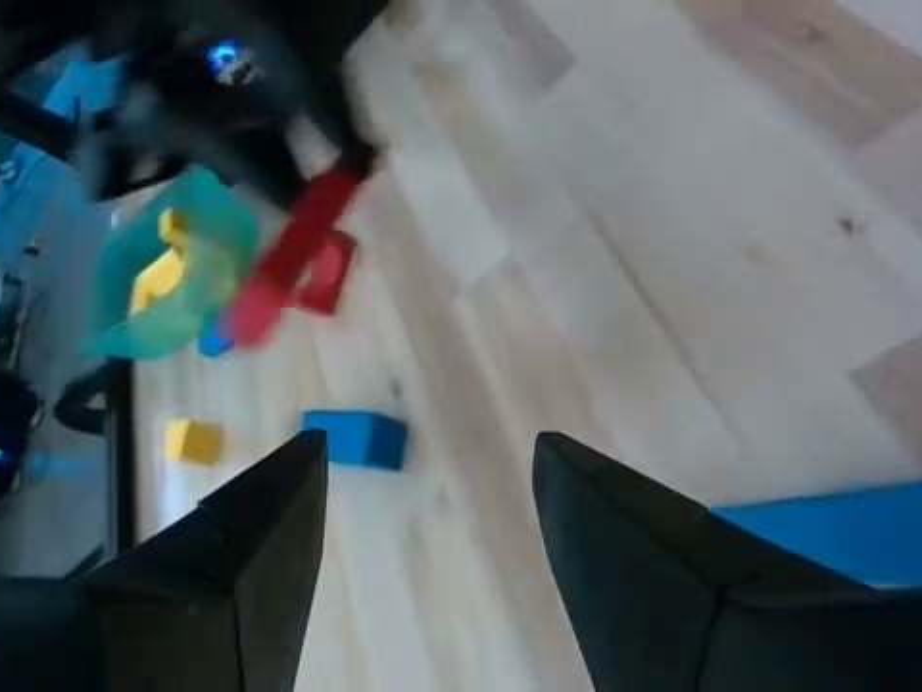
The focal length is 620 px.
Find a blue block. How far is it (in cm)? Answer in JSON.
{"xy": [365, 435], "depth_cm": 34.4}
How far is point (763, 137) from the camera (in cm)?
27.0
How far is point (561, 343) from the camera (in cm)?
31.0
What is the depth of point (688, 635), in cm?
6.3
